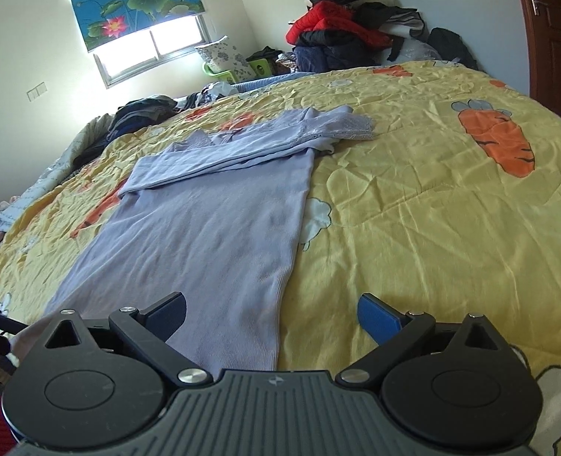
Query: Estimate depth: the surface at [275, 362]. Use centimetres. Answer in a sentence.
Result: The surface at [275, 362] appears at a camera distance of 13.7 centimetres.
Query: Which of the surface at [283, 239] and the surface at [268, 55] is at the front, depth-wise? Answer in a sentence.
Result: In this photo, of the surface at [283, 239] and the surface at [268, 55], the one closer to the camera is the surface at [283, 239].
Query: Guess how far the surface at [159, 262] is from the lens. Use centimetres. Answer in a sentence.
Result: The distance between the lens and the surface at [159, 262] is 23.4 centimetres.
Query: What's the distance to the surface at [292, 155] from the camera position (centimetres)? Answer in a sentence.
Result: From the viewpoint of this photo, the surface at [292, 155] is 32.3 centimetres away.
